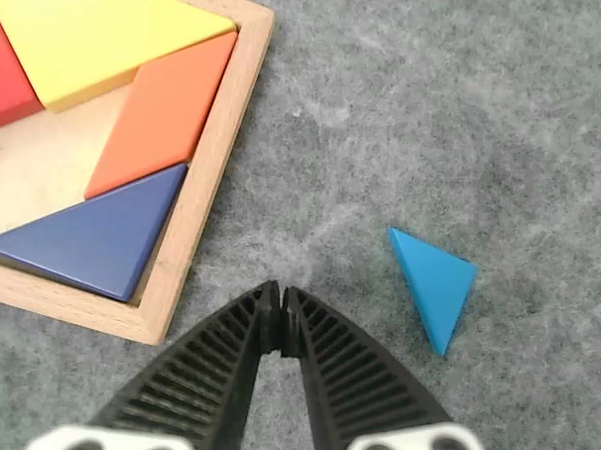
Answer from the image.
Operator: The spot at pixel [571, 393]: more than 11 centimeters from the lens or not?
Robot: Yes
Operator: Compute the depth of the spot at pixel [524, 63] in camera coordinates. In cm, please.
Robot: 17.9 centimeters
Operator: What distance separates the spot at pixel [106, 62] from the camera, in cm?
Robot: 14.9 centimeters
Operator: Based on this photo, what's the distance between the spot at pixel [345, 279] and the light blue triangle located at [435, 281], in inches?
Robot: 1.3 inches
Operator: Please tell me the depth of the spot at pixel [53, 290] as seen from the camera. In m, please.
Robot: 0.140 meters
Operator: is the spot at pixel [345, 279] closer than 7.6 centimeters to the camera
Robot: No
